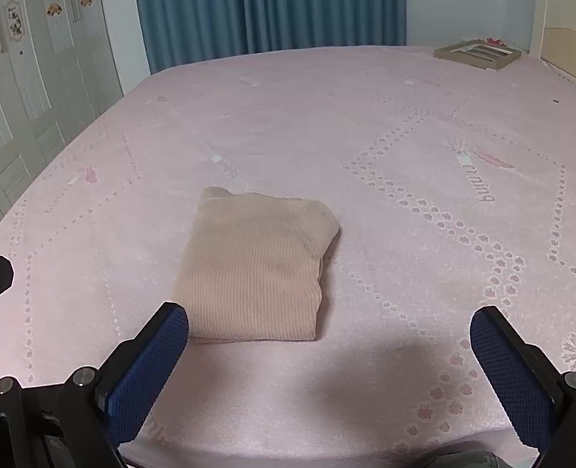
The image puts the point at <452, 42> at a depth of 188 cm.
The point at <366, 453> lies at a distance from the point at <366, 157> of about 56 cm.
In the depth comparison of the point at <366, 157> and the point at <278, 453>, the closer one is the point at <278, 453>.
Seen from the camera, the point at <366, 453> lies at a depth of 28 cm.
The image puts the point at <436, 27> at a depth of 182 cm.
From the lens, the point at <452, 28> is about 181 cm away.
